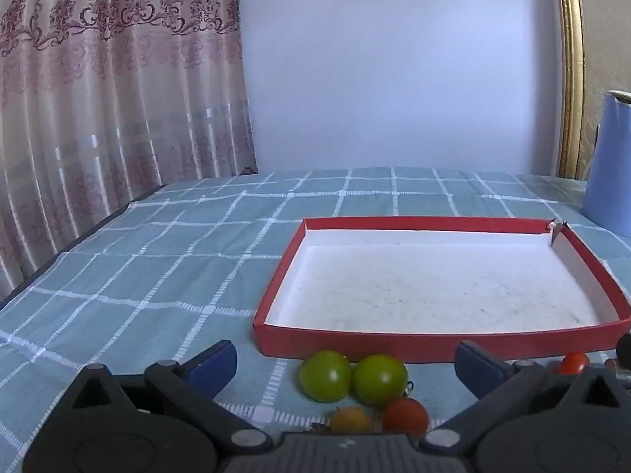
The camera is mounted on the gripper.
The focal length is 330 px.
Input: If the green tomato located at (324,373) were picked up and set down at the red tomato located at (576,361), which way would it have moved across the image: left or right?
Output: right
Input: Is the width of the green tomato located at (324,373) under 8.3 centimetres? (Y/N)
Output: Y
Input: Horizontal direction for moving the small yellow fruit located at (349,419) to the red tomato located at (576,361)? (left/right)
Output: right
